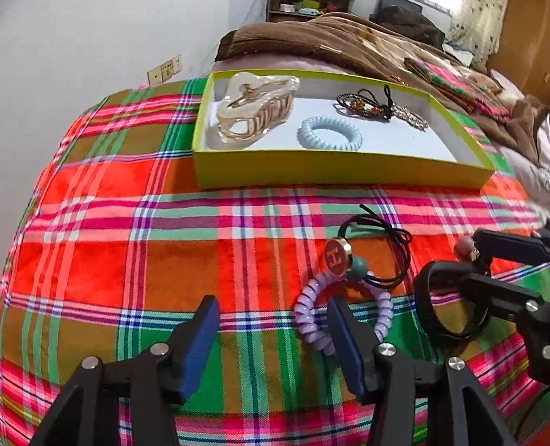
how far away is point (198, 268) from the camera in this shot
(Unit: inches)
5.2 inches.

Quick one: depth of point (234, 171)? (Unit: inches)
6.1 inches.

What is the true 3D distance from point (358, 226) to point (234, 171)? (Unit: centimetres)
8.7 centimetres.

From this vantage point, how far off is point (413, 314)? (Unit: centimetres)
12.2 centimetres.

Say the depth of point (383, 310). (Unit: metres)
0.116 metres.

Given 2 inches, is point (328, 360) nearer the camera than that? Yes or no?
No.

